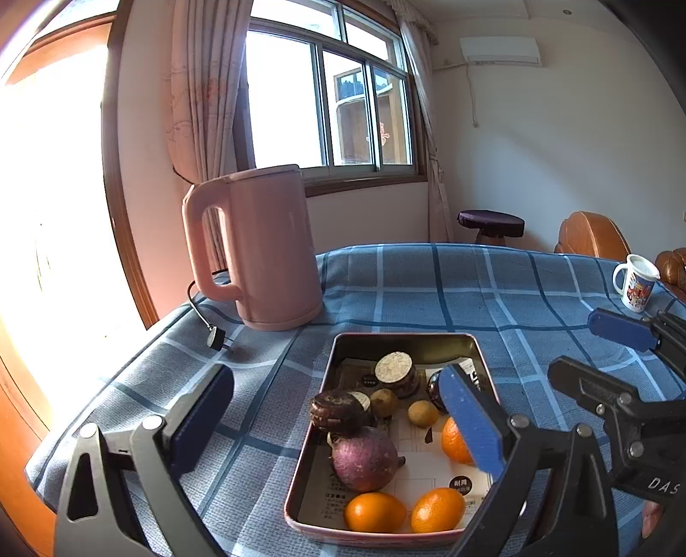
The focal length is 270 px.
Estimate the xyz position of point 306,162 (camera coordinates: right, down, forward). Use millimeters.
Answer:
(-204, -655, 1371)

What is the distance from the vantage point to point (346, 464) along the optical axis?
139 mm

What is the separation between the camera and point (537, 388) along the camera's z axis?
8.30 inches

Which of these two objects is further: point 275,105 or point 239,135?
point 275,105

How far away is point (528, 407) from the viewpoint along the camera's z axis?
0.635ft

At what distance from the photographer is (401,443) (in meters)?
0.188

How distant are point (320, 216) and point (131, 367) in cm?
123.3

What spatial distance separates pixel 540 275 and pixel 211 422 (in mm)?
544

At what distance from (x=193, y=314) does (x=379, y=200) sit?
5.278 feet

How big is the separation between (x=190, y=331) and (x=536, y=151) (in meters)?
2.762

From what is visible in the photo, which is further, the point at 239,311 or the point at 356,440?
the point at 239,311

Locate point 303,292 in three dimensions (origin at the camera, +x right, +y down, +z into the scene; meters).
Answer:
(-0.057, 0.020, 0.379)

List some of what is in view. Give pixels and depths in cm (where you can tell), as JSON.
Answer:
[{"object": "tray", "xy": [477, 358], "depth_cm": 22.7}, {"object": "printed mug", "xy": [637, 288]}, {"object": "sliding window", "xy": [330, 94]}, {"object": "table", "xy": [493, 292], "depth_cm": 40.5}, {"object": "small round stool", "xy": [491, 223], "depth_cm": 179.7}, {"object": "wall-mounted air conditioner", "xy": [500, 51]}]

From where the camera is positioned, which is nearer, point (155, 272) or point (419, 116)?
point (155, 272)

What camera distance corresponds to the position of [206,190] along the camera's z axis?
278 mm

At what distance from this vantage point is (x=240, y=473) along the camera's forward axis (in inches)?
6.32

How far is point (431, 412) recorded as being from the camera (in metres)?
0.197

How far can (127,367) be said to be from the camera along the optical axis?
0.793 ft
